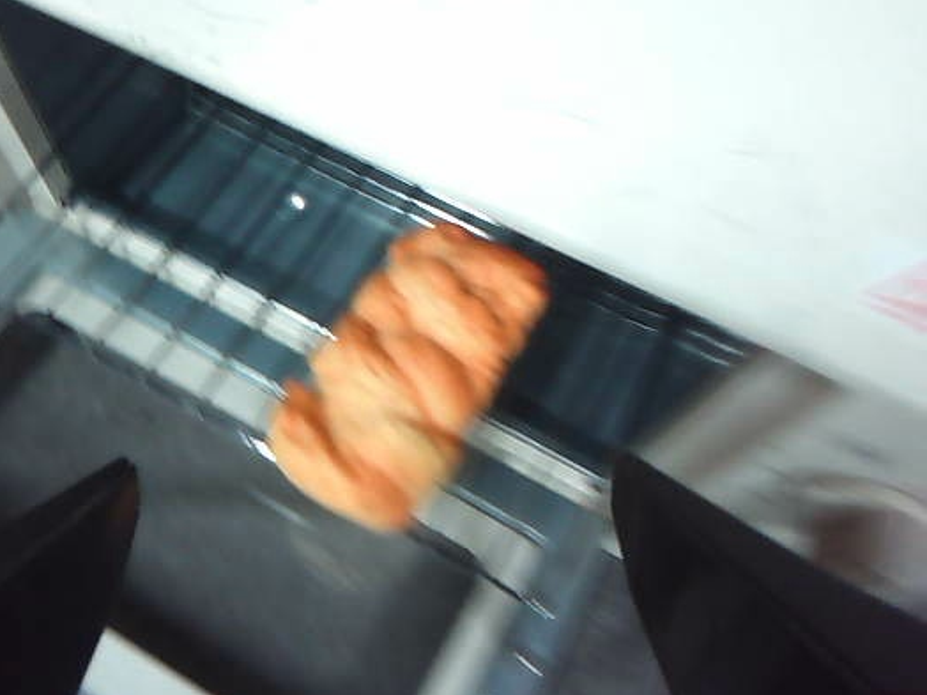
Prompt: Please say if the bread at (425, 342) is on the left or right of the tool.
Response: Right, that's it.

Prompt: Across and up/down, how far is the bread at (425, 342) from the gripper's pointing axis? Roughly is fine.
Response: It's 0.01 metres right and 0.03 metres down.

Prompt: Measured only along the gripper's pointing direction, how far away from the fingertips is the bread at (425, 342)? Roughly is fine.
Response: 0.11 metres forward.

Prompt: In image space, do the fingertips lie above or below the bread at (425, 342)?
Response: In the frame, the fingertips are below the bread at (425, 342).

